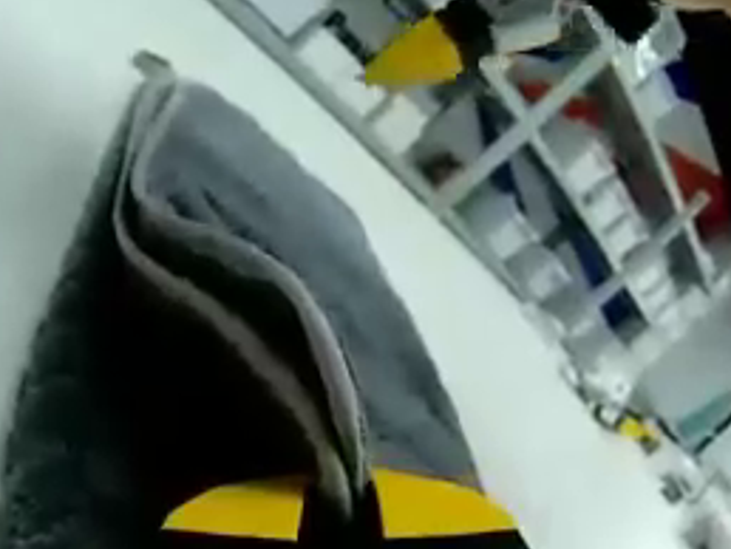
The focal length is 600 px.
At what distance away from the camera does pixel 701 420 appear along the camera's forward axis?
191.9 cm

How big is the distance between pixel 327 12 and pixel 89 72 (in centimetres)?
252.7

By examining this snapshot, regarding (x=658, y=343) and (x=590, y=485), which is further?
(x=658, y=343)

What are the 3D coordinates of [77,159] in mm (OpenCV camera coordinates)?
(-112, -43, 213)

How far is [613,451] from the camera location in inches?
38.22

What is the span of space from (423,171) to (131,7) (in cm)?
283.0

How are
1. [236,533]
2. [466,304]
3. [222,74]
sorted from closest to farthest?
[236,533] → [222,74] → [466,304]

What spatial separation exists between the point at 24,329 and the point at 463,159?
323.1cm

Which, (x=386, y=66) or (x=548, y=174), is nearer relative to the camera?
(x=386, y=66)

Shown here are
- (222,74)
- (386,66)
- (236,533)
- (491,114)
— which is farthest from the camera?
(491,114)

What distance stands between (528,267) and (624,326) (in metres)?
1.55

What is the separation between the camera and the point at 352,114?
2555 mm

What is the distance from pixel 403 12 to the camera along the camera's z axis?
8.773ft

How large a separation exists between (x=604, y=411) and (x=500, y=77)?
5.694ft

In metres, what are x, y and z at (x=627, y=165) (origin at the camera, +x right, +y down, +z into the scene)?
(1.713, -0.671, 3.613)

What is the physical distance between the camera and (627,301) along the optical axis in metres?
4.27

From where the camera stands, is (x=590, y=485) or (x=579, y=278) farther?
(x=579, y=278)

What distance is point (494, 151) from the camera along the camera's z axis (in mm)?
2582

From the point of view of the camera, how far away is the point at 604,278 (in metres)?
3.88

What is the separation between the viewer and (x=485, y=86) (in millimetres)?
2917

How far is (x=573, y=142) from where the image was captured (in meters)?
2.93

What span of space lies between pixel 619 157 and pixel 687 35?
942 millimetres

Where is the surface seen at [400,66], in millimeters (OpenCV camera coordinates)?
(19, -105, 294)
